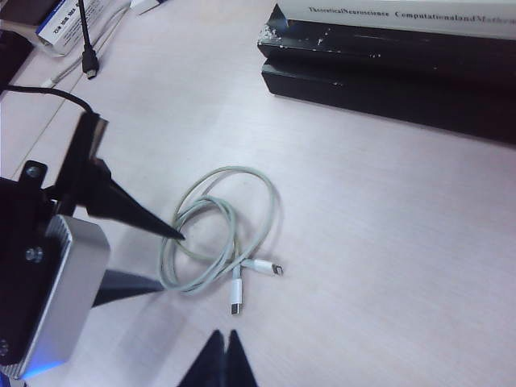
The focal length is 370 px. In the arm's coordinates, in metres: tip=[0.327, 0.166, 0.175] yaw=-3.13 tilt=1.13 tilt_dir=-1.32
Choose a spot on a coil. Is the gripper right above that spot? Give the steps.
Coil: pixel (233, 168)
Where the gripper would land: (360, 375)
Offset right in the image ≈ -0.087 m
Offset up in the image ≈ 0.155 m
Image right, in the arm's axes = (cos(yaw), sin(yaw)) = (cos(-3.13), sin(-3.13)) = (-1.000, -0.012)
Image up, in the arm's axes = (-sin(yaw), cos(yaw)) = (0.012, -1.000)
Move = offset right × image right + offset up × image up = -0.087 × (-1.000, -0.012) + 0.155 × (0.012, -1.000) = (0.089, -0.154) m
Goal = tip + move = (0.327, 0.166) + (0.089, -0.154) = (0.416, 0.012) m
Distance to move = √(0.089² + (-0.154)²) = 0.178 m
Lined up (within 0.02 m)? 0.178 ≥ 0.02, so no
